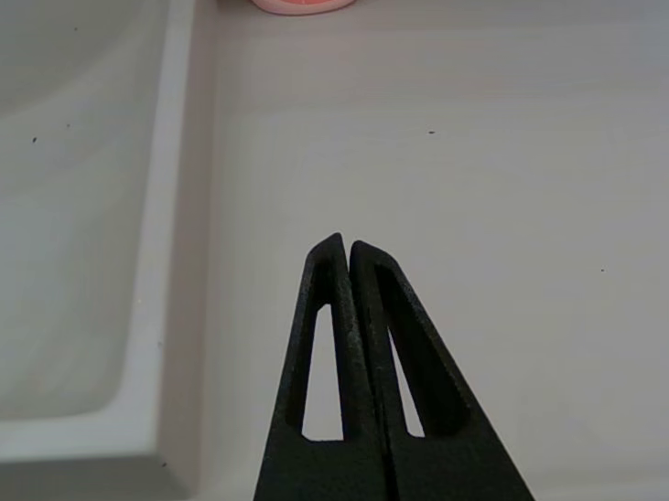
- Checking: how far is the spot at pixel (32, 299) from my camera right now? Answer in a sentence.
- In this image, the depth of the spot at pixel (32, 299) is roughly 13.3 in.
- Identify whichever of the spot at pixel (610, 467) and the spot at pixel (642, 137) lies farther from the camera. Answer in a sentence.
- Between the spot at pixel (610, 467) and the spot at pixel (642, 137), the one lying at greater depth is the spot at pixel (642, 137).
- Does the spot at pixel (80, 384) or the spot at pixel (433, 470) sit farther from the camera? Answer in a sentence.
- When the spot at pixel (80, 384) and the spot at pixel (433, 470) are compared by camera distance, the farther is the spot at pixel (80, 384).
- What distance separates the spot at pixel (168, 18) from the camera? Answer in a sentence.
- The depth of the spot at pixel (168, 18) is 13.3 in.
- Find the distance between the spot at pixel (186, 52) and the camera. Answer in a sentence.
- Along the camera's viewing axis, the spot at pixel (186, 52) is 12.8 in out.
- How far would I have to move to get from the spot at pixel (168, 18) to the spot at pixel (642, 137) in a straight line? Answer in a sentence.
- The distance separating the spot at pixel (168, 18) and the spot at pixel (642, 137) is roughly 11.2 in.
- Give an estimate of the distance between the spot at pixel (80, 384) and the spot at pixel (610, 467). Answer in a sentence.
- The Euclidean distance from the spot at pixel (80, 384) to the spot at pixel (610, 467) measures 10.1 in.
